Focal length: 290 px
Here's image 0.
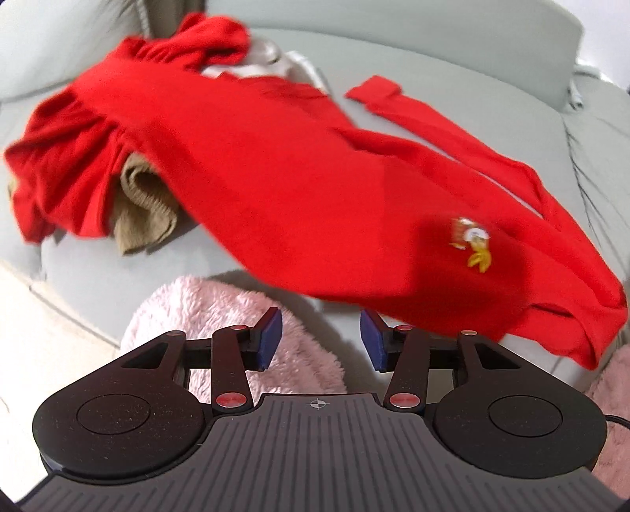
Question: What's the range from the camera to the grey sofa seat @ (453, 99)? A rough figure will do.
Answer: 0.41 metres.

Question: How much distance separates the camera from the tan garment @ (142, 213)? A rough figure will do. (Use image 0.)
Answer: 0.22 metres.

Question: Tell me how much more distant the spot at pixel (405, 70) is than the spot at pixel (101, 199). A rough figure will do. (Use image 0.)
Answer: 0.26 metres.

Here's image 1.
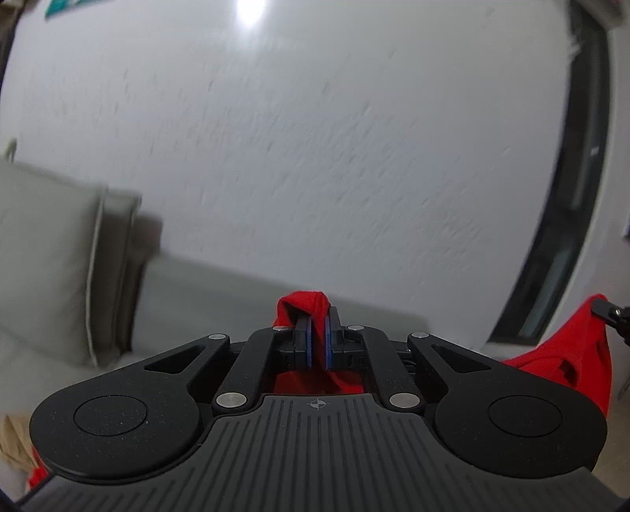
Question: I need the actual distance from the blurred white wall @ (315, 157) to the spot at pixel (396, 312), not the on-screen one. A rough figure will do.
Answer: 0.54 metres.

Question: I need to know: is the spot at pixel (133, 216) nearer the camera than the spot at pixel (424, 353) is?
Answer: Nope.

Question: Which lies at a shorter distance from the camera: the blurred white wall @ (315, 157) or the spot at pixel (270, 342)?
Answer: The spot at pixel (270, 342).

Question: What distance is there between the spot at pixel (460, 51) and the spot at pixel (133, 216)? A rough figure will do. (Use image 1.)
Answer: 1.10 metres.

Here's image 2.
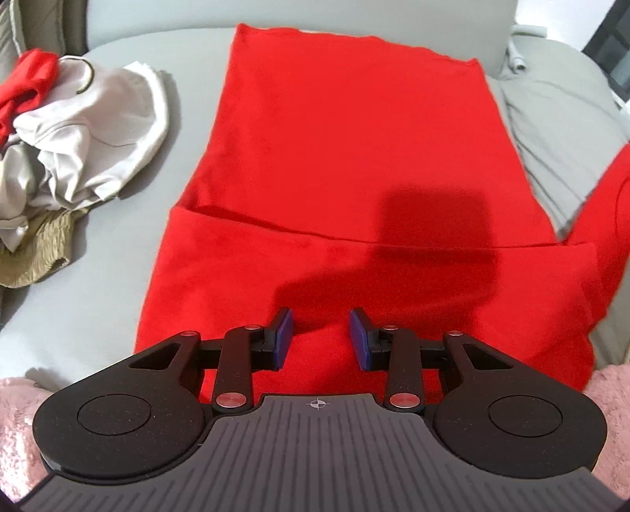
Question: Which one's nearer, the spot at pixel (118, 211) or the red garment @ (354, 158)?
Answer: The spot at pixel (118, 211).

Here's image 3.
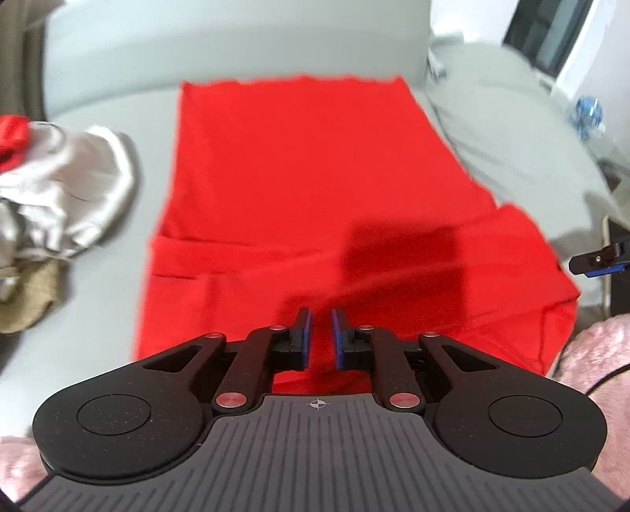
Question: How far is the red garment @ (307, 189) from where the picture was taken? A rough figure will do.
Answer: 0.29 metres.

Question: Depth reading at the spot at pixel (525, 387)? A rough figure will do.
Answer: 0.06 metres.

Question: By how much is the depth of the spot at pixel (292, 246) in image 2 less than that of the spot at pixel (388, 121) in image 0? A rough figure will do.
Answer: 0.18 metres.

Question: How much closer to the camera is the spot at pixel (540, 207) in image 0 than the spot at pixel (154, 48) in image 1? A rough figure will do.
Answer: 0.34 metres.

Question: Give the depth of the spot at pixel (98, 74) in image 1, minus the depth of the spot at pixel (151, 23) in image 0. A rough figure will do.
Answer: 0.24 metres.

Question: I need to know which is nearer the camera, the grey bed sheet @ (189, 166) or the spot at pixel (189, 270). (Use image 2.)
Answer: The spot at pixel (189, 270).

